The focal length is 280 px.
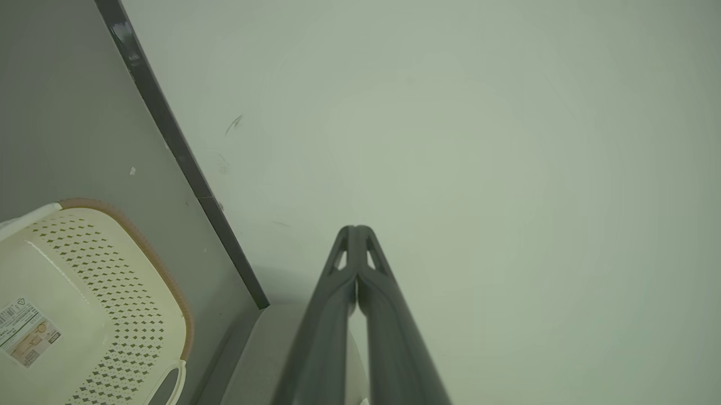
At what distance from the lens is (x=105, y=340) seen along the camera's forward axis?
413mm

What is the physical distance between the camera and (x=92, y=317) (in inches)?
15.83

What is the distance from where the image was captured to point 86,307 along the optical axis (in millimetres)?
394

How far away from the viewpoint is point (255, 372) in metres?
0.60

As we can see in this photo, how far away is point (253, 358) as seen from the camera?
63.4 cm

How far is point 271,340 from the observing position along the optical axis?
25.92 inches
